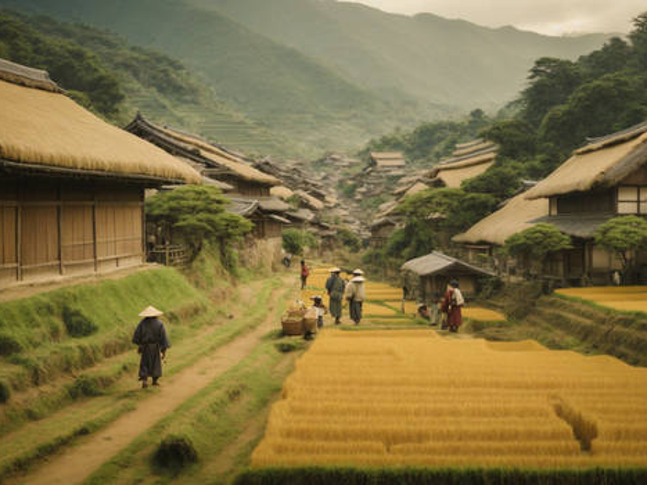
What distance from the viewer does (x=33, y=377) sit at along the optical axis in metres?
9.47

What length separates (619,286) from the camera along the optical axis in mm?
21344

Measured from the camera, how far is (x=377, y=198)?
79.0 metres

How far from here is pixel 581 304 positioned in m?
17.8

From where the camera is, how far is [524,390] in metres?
7.86

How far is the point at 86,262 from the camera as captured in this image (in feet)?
47.5

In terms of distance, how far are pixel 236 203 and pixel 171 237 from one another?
1013 cm

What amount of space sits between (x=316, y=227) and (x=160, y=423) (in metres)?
48.7

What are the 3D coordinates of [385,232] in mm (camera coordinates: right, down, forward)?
(6795, -1125, 54778)

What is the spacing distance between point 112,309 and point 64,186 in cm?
352

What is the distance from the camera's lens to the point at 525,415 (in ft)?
22.1

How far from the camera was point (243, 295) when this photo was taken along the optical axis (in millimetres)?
23167

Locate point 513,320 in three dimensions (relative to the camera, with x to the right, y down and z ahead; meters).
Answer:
(7.84, 3.23, 20.64)

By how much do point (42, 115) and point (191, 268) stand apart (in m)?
8.93

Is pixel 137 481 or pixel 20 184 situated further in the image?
pixel 20 184

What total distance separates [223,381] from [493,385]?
571cm

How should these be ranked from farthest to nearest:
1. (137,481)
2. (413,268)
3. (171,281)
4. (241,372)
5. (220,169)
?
(220,169), (413,268), (171,281), (241,372), (137,481)

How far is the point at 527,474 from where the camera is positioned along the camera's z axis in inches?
215

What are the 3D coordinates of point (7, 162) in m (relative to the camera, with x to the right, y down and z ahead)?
(-6.08, -1.53, 9.90)

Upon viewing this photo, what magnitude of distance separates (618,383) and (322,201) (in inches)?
2476

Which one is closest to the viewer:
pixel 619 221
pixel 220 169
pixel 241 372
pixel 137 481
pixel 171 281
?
pixel 137 481

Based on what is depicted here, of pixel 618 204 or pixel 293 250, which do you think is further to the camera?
pixel 293 250

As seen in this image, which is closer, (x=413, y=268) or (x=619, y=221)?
(x=619, y=221)
